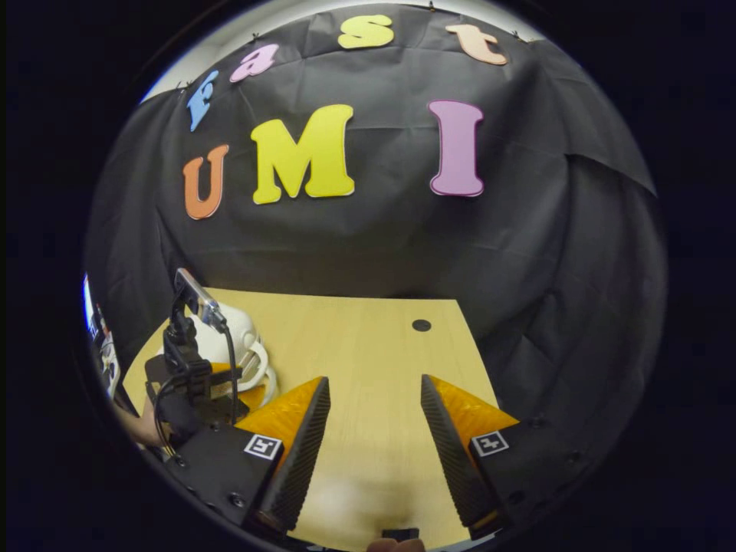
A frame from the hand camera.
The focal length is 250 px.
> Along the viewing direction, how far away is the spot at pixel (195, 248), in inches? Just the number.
32.8
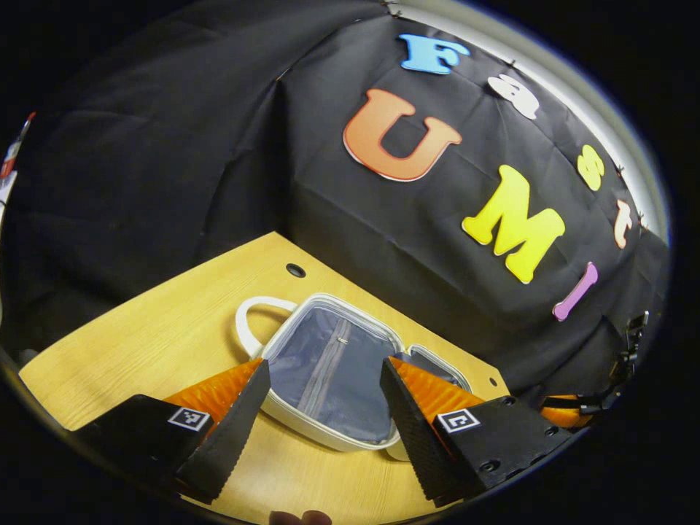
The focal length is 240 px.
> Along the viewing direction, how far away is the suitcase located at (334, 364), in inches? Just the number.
10.0
